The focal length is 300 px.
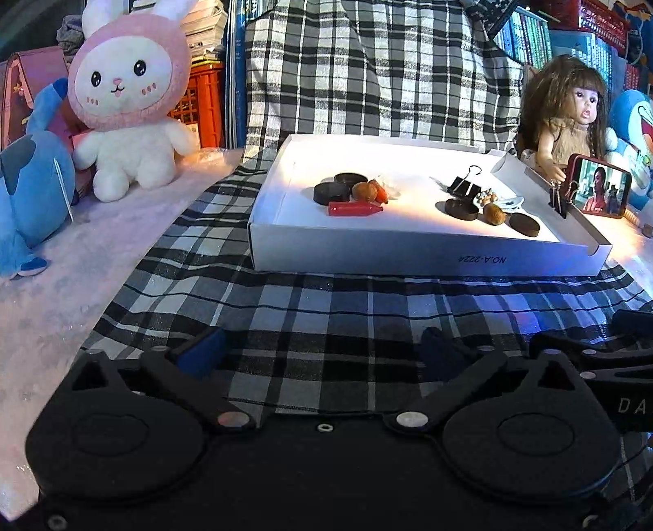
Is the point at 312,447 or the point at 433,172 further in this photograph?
the point at 433,172

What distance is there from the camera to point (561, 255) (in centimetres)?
18.0

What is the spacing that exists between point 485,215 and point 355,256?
0.15 meters

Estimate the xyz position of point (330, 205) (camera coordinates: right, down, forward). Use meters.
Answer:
(0.005, -0.043, 0.255)

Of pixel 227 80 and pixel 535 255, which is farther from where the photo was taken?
pixel 227 80

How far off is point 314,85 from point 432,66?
16.8 cm

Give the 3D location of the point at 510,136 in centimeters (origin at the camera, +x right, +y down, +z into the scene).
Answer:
(27.1, -17.6, 36.1)

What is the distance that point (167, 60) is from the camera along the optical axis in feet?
0.85

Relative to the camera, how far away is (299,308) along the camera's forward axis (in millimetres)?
173

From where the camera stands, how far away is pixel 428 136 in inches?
14.67

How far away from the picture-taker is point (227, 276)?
19.2cm

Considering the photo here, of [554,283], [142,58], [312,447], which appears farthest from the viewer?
[142,58]

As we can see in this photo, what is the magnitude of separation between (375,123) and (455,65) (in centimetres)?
15.1

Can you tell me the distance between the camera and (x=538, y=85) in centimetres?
32.2

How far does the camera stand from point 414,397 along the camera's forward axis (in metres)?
0.13

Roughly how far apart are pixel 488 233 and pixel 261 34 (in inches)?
14.13

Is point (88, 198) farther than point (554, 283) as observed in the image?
Yes

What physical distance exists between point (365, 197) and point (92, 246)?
26.1cm

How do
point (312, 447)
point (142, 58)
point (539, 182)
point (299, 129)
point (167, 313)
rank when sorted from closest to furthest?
1. point (312, 447)
2. point (167, 313)
3. point (142, 58)
4. point (539, 182)
5. point (299, 129)

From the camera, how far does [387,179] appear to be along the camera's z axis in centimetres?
32.2

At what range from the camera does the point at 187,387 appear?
69 mm

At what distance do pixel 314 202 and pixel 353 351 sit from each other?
16.2cm

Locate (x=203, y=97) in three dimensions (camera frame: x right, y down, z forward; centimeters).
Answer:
(-17.4, -23.0, 37.2)
